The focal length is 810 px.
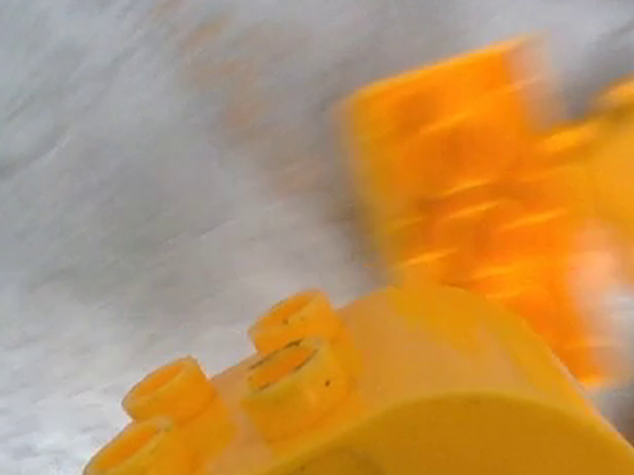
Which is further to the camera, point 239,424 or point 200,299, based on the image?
point 200,299

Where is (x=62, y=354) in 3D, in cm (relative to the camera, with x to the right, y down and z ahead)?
(-4.8, 2.2, 15.1)

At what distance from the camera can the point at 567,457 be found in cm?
6.5

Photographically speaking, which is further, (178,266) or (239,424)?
(178,266)

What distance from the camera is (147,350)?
0.154 metres

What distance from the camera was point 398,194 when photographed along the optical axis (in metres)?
0.139

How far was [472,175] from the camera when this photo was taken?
14.2 centimetres

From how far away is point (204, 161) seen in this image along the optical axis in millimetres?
153

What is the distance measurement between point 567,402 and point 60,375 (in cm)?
11.0

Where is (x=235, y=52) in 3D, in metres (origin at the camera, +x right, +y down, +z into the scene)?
(-0.015, -0.035, 0.153)

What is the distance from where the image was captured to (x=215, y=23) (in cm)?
15.1

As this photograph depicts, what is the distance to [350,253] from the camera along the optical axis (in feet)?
0.525

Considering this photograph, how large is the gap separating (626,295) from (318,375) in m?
0.122

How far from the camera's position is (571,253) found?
0.145 metres

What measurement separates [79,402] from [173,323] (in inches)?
0.91

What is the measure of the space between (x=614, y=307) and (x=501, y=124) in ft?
0.182

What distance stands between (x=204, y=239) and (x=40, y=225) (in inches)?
1.20

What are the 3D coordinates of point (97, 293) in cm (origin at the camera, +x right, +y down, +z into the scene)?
(-4.1, 1.0, 15.2)

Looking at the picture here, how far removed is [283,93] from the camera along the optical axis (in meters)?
0.155

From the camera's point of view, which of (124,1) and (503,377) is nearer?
(503,377)
